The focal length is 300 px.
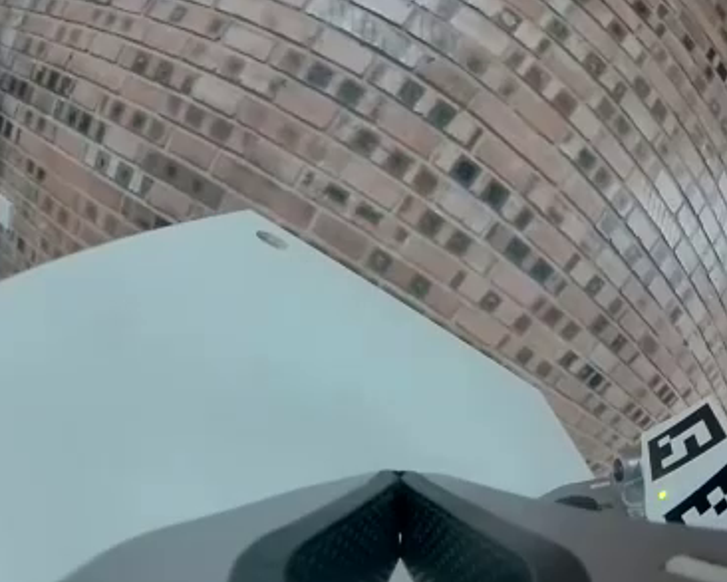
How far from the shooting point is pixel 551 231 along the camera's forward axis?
0.561 metres

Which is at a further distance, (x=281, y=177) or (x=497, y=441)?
(x=281, y=177)

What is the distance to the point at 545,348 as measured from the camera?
2.130 ft

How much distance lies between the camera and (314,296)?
0.422m

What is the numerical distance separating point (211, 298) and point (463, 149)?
502 mm

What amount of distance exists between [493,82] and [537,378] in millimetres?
690

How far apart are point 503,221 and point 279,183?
0.455m

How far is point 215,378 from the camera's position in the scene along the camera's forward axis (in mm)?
208

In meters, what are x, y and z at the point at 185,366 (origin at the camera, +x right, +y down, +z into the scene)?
(-0.132, 0.053, 0.201)

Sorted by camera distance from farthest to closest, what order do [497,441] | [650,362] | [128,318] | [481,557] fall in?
[650,362], [497,441], [128,318], [481,557]

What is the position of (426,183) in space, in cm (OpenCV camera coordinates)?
(11.8, -20.9, 55.8)

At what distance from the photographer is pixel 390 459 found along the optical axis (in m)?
0.229

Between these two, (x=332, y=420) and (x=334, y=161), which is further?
(x=334, y=161)

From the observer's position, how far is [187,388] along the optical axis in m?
0.185

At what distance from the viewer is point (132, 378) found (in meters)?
0.165

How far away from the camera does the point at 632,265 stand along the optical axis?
0.560 meters

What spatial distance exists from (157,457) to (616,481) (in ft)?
0.989
